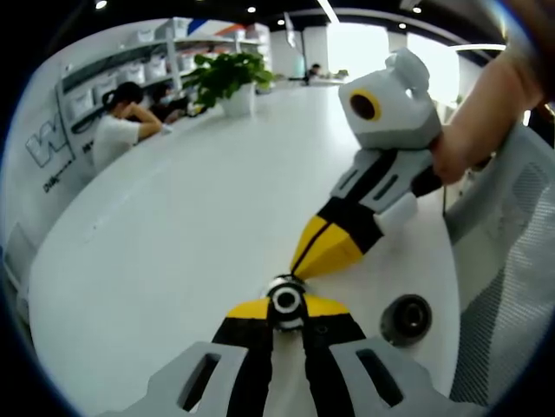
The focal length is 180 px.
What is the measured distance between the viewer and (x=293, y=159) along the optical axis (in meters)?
0.311

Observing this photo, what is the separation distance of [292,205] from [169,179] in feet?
0.885

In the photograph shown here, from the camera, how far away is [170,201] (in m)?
0.262

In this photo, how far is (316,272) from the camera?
120 millimetres

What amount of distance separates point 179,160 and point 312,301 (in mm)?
440

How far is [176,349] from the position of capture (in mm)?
105

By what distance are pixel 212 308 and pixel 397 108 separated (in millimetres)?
208

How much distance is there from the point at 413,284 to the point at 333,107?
713 mm

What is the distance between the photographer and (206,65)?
486 millimetres

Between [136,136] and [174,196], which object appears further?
[136,136]

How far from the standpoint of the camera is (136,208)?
0.264 meters

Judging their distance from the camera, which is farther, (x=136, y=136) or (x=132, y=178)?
(x=136, y=136)

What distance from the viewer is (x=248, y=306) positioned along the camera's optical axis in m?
0.093

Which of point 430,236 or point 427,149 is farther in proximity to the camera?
point 430,236

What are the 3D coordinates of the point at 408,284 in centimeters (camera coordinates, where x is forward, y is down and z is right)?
(13.0, 6.4, 11.3)

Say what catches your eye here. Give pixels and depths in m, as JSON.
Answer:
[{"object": "potted plant", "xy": [226, 77], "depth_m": 0.504}]

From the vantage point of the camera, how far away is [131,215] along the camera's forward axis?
24.9 centimetres

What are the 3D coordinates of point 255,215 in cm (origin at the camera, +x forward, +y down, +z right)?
(21.6, 0.2, -3.2)
